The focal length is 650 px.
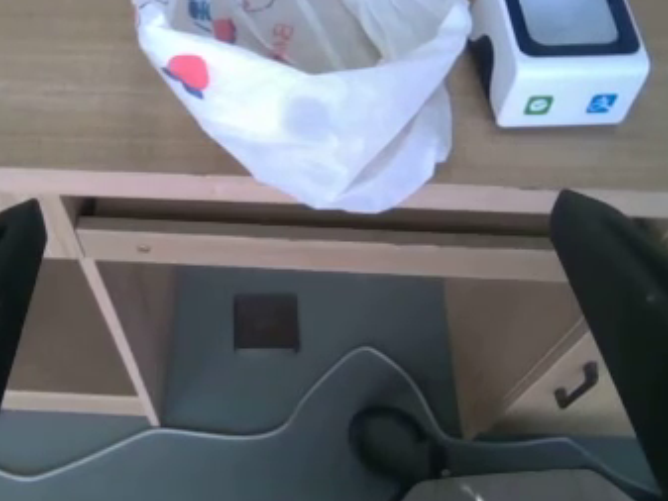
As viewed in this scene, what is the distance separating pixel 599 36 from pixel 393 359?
2.489ft

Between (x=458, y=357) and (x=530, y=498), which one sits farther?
(x=458, y=357)

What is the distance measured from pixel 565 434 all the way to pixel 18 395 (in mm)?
859

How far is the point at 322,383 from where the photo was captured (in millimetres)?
1111

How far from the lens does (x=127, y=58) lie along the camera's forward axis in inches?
19.51

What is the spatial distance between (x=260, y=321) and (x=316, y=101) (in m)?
0.81

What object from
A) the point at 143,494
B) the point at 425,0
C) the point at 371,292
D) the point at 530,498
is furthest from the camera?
the point at 371,292

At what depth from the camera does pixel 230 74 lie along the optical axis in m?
0.37

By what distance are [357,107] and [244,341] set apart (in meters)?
0.79

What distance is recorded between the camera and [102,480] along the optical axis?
0.98 metres

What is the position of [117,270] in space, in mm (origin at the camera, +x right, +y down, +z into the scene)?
(-237, 23, 686)

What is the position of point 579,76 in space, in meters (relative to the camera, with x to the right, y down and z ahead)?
(0.164, -0.118, 0.469)

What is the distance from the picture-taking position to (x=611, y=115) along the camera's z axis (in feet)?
1.65

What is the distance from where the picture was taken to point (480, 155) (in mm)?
484

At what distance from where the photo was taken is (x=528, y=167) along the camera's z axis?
0.48m

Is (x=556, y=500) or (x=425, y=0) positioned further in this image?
(x=556, y=500)

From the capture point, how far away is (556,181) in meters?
0.48

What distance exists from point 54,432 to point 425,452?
601 millimetres

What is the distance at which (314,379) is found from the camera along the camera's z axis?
1113 millimetres

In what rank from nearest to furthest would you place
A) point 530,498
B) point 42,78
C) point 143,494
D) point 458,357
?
point 42,78
point 530,498
point 143,494
point 458,357

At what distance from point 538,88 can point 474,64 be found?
71 mm

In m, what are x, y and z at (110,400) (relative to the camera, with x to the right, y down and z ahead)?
(-0.347, 0.235, 0.968)

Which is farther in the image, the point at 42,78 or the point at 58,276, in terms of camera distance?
the point at 58,276
